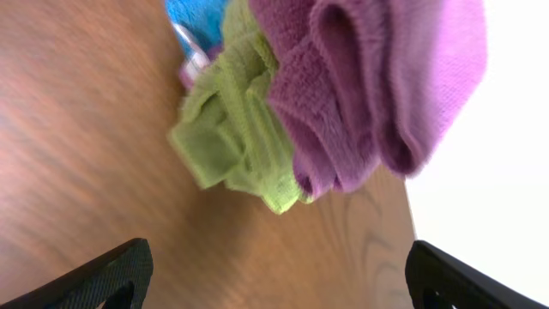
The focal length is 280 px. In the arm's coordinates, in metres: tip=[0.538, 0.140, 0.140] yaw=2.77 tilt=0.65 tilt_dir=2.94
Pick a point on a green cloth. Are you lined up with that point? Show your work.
Green cloth: pixel (229, 140)
Going straight down, the gripper lands at: (155, 143)
Offset right in the picture ≈ 0.029 m
Offset up in the picture ≈ 0.014 m
Picture right, in the arm's axes = (cos(yaw), sin(yaw)) = (cos(2.77), sin(2.77)) = (-0.932, 0.363)
Picture up, in the arm's axes = (-sin(yaw), cos(yaw)) = (-0.363, -0.932)
Move = offset right × picture right + offset up × picture up = 0.029 × (-0.932, 0.363) + 0.014 × (-0.363, -0.932) = (-0.032, -0.003) m
Goal = tip + move = (0.538, 0.140) + (-0.032, -0.003) = (0.506, 0.137) m
Distance to move = √((-0.032)² + (-0.003)²) = 0.032 m
Lined up (within 0.02 m)? 0.032 ≥ 0.02, so no
